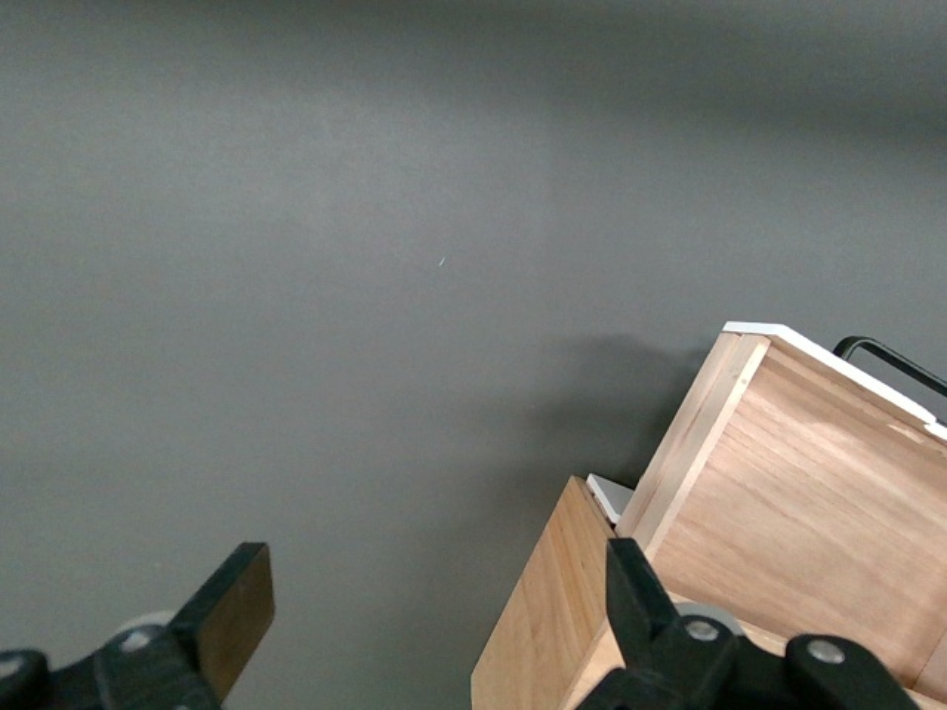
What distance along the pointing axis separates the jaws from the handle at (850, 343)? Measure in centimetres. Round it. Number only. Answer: 29
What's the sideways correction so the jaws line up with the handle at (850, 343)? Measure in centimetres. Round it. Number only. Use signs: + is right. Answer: 30
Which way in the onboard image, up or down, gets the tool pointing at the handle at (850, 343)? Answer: up
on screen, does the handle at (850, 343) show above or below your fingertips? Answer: above
